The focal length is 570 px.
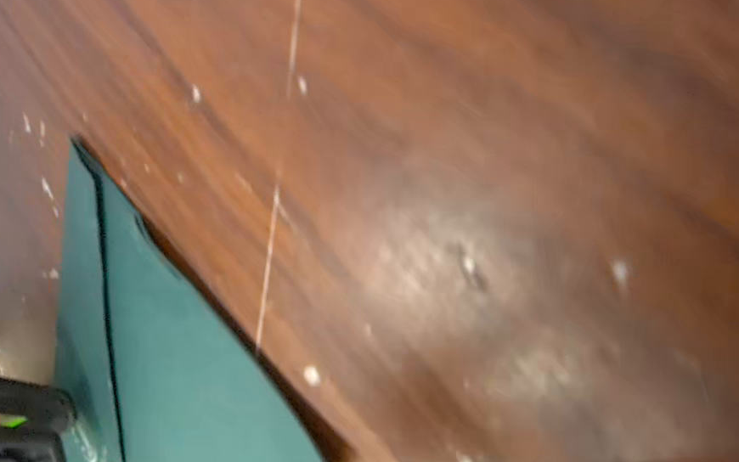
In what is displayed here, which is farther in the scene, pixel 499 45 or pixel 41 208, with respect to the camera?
pixel 41 208

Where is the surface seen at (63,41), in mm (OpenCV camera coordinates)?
(-84, -48, 147)

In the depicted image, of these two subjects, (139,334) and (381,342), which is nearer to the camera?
(381,342)

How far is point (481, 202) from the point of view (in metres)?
0.089

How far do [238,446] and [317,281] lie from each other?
48mm

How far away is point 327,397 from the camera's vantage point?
114mm

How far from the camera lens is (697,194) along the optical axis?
0.074m

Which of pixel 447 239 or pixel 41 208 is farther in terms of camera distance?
pixel 41 208

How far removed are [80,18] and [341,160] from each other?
89 millimetres

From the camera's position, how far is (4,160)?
18.3 centimetres

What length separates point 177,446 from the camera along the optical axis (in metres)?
0.146

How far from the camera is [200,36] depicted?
11.5cm

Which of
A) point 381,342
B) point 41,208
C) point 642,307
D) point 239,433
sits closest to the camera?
point 642,307

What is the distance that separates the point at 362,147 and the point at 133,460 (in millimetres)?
122

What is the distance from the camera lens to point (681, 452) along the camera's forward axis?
0.079 meters

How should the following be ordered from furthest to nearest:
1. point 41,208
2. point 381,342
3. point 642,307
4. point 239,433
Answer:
point 41,208 → point 239,433 → point 381,342 → point 642,307

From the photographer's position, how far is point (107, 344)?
6.16 inches

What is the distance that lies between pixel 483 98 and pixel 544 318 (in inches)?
1.20

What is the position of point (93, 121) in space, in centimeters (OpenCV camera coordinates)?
(-7.4, -2.8, 14.5)

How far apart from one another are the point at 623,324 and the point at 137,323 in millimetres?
119

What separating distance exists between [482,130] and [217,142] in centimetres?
5.7

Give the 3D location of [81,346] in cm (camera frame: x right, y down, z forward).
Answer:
(-9.1, 3.4, 16.7)

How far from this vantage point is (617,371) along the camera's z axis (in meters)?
0.082
